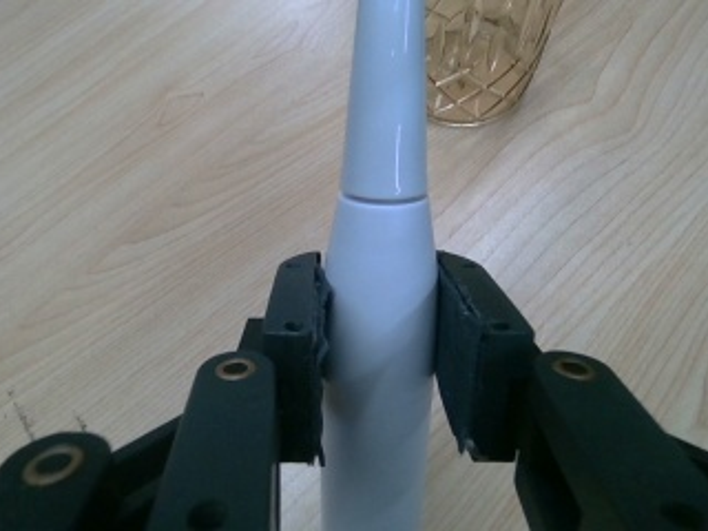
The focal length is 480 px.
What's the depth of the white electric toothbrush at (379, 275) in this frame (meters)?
The depth is 0.085 meters.
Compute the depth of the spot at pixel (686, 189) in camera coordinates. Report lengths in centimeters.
The spot at pixel (686, 189) sits about 22.7 centimeters away.
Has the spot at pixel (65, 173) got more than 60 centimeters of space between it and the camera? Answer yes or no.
No.
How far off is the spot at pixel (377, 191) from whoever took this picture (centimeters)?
It's about 8.3 centimeters away.
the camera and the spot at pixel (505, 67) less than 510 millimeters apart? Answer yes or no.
Yes.
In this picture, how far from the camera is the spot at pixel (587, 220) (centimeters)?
About 22.4 centimeters from the camera.
